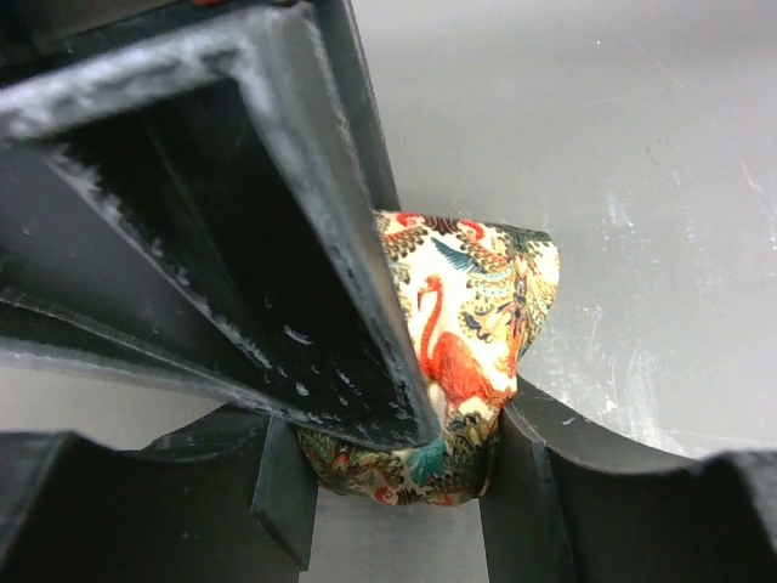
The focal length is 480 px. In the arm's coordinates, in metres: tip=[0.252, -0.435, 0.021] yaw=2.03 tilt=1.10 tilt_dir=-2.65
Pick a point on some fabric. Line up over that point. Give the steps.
Fabric: at (476, 282)
Spot straight below the gripper: (397, 353)
Gap right in the image ≈ 0.021 m
Gap up in the image ≈ 0.008 m
Image right, in the arm's axes = (cos(yaw), sin(yaw)) = (cos(2.03), sin(2.03)) = (-0.443, 0.896)
Image up, in the arm's axes = (-sin(yaw), cos(yaw)) = (-0.896, -0.443)
Move = gap right × image right + gap up × image up = 0.021 × (-0.443, 0.896) + 0.008 × (-0.896, -0.443) = (-0.016, 0.015) m
New position = tip + move = (0.252, -0.435) + (-0.016, 0.015) = (0.236, -0.420) m
Distance to move = √((-0.016)² + 0.015²) = 0.022 m
Lined up before the move (within 0.02 m)? 0.022 ≥ 0.02, so no
